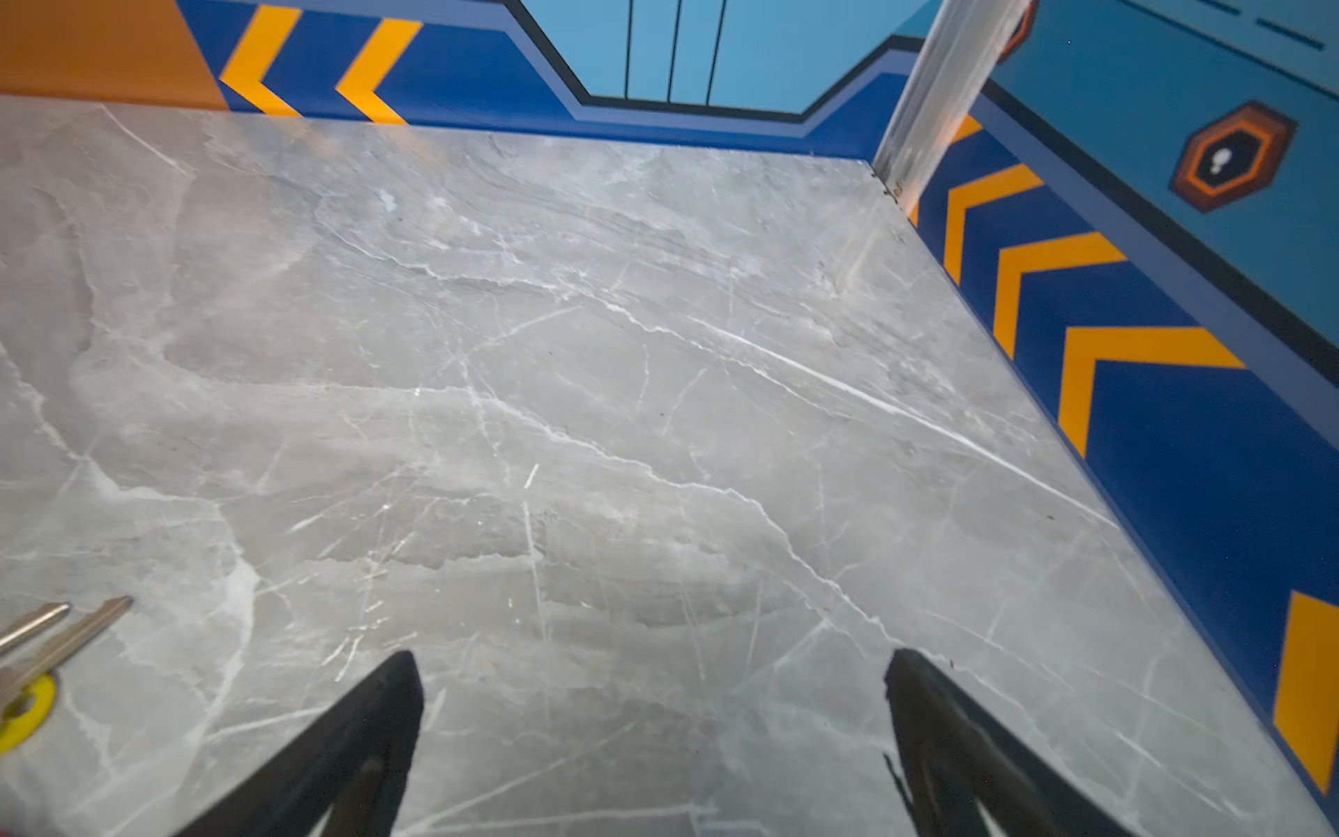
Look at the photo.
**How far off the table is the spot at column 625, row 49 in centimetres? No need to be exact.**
It's 5 cm up.

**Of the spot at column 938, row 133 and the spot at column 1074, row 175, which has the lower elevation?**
It's the spot at column 938, row 133.

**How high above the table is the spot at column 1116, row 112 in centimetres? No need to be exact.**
It's 9 cm up.

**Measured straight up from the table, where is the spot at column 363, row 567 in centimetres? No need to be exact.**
It's 0 cm up.

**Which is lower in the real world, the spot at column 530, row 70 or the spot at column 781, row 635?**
It's the spot at column 781, row 635.

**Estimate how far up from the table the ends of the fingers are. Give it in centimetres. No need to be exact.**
The drop is 8 cm.

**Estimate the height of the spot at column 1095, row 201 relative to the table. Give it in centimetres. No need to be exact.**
Its height is 6 cm.

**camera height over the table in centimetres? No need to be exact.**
The camera is at 18 cm.

